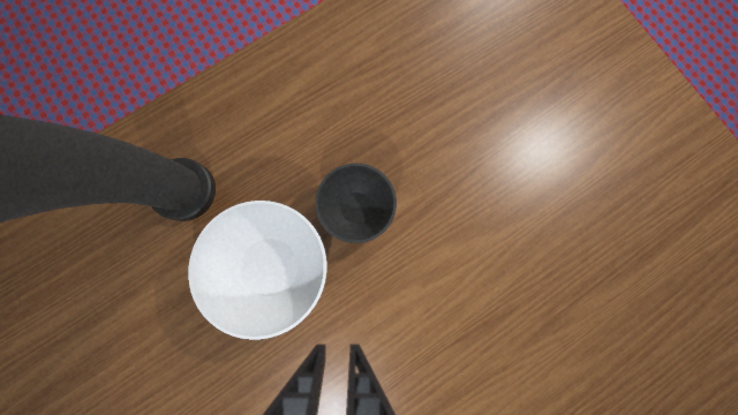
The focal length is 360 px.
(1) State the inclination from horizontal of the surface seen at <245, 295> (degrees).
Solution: 30
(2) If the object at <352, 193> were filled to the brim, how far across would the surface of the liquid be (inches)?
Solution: 4.0
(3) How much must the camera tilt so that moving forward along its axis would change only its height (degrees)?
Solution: 9
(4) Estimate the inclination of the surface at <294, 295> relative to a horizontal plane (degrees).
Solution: 33
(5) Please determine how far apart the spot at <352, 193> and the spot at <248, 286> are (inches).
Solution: 7.8
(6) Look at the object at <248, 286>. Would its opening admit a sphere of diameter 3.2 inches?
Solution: Yes
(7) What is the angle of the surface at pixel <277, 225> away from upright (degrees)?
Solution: 53
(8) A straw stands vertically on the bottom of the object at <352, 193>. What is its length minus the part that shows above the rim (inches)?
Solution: 1.8
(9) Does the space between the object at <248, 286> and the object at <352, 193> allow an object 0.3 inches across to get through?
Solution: Yes
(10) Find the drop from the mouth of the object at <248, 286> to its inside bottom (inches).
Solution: 2.3
